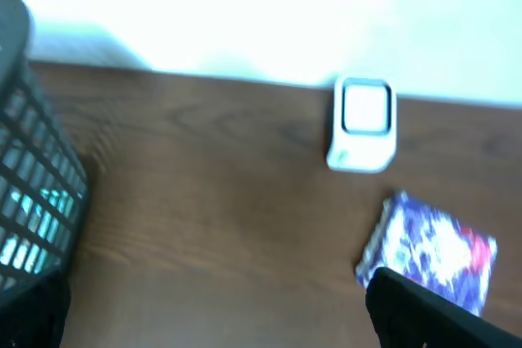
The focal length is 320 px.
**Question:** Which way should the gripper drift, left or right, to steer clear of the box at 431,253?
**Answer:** Left.

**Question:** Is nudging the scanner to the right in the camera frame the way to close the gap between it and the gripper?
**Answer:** No.

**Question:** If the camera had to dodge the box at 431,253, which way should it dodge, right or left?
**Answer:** Left.

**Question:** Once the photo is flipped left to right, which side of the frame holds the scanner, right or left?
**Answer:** Left.

